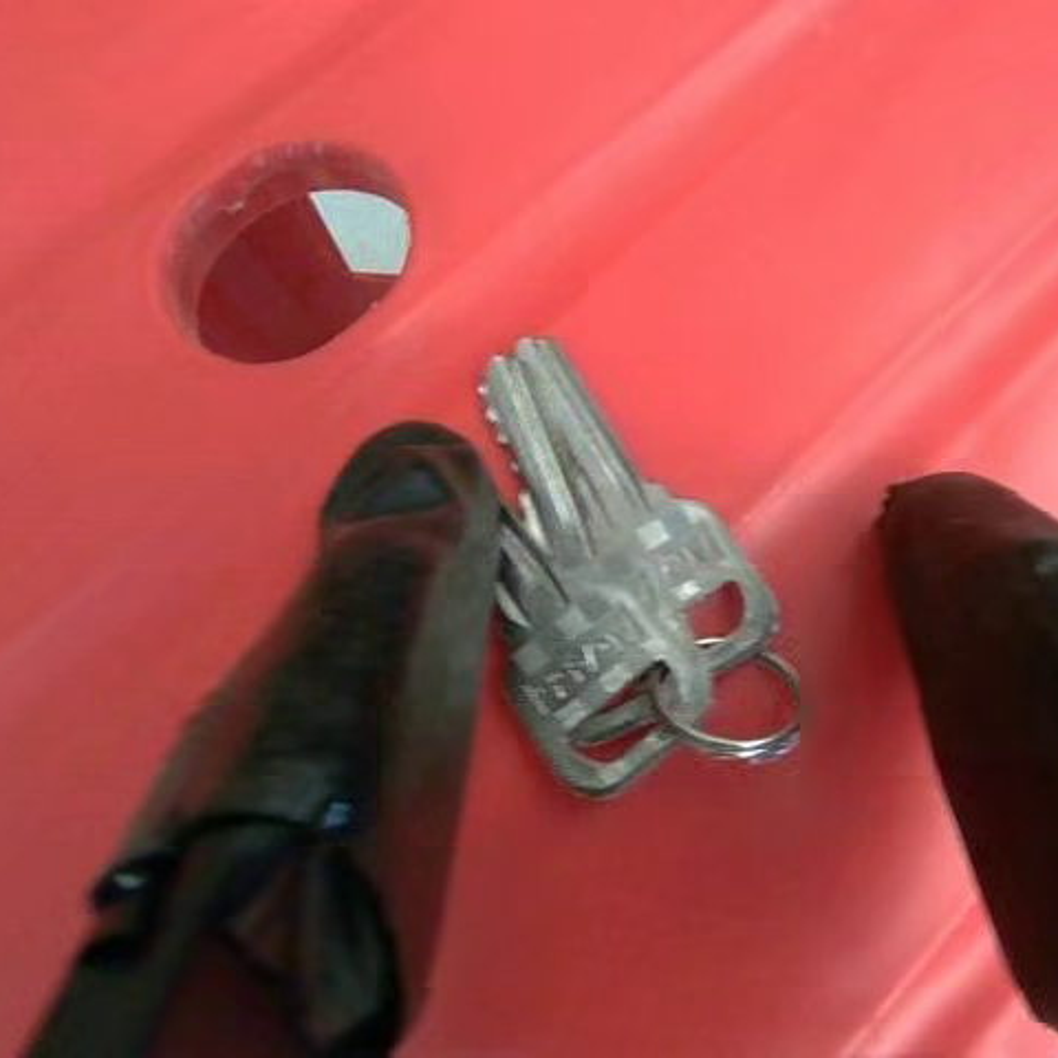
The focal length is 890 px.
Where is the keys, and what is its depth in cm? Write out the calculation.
Pixel: (618, 598)
Edges: (579, 374), (669, 751)
Span in pixels = √((669 - 579)² + (751 - 374)²) = 388 px
Physical span ≈ 4.5 cm
Depth = focal length · physical span / span in pixels = 890 · 4.5 / 388 = 10.3 cm
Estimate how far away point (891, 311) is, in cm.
11.1
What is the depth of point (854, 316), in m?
0.11
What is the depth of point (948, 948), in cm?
9.1
